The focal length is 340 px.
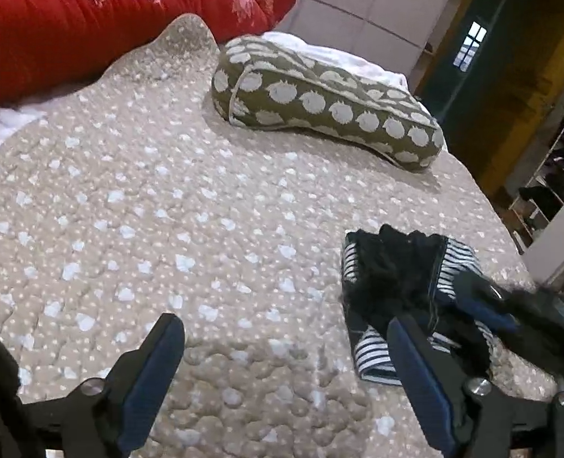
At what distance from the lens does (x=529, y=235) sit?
181.3 centimetres

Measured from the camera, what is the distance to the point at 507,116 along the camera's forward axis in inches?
89.10

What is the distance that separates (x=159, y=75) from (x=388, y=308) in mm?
517

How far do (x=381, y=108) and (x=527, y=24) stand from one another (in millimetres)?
3108

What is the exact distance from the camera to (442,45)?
2.277 m

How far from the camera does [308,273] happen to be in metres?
0.295

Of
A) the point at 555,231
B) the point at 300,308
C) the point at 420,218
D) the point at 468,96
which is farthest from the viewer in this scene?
the point at 468,96

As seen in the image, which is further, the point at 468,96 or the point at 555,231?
the point at 468,96

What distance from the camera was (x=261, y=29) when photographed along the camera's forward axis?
3.420ft

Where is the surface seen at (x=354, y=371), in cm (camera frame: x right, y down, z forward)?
(5.6, 11.0, 23.8)

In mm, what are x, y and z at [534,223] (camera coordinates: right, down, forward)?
(1771, -36, 1864)

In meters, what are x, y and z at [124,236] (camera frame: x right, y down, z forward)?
(-0.131, 0.006, 0.258)

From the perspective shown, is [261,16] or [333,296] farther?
[261,16]

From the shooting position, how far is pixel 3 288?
17.3cm

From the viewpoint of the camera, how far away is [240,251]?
28.9cm

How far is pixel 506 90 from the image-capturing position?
7.565 feet

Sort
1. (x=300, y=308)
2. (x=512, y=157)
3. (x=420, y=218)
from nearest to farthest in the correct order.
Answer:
(x=300, y=308) → (x=420, y=218) → (x=512, y=157)

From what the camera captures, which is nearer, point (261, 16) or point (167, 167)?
point (167, 167)

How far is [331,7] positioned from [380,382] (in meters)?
2.156

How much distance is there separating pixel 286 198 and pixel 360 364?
20.6 cm

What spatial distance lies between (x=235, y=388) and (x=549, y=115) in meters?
2.704

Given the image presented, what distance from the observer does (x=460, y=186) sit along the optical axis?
616 millimetres

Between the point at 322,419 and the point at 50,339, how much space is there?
0.616ft
